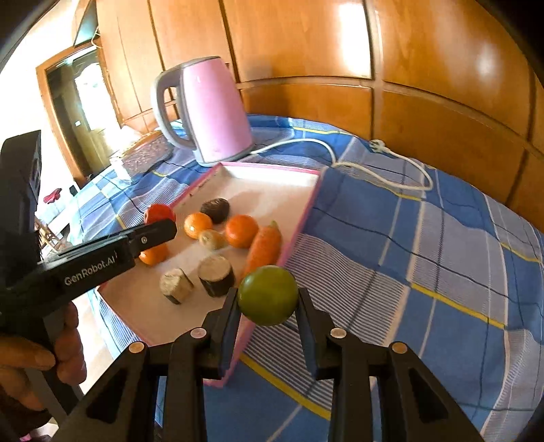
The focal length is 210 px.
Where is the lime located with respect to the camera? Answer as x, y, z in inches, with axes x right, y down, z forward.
(0.0, 1.1, 4.0)
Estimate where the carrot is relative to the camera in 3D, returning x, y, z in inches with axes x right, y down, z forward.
(-0.1, 0.5, 8.2)
